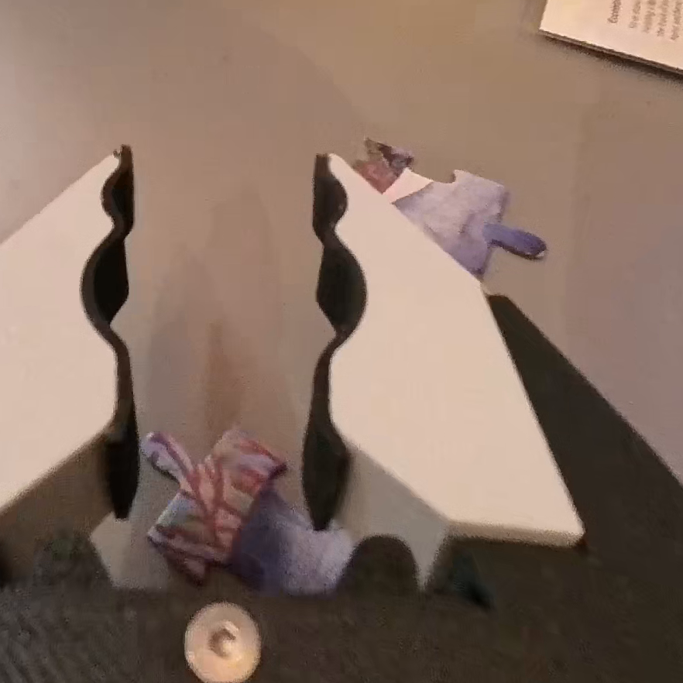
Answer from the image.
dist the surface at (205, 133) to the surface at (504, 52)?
Around 0.113 metres, point to point.
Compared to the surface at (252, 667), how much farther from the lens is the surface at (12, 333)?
It's 0.023 metres farther away.
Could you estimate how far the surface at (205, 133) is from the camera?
I'd say 0.191 metres.
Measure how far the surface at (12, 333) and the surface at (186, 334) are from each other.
0.093 metres or so.
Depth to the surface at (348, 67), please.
Around 0.209 metres.
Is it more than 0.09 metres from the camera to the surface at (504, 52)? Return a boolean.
True
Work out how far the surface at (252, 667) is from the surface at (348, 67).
roughly 0.196 metres
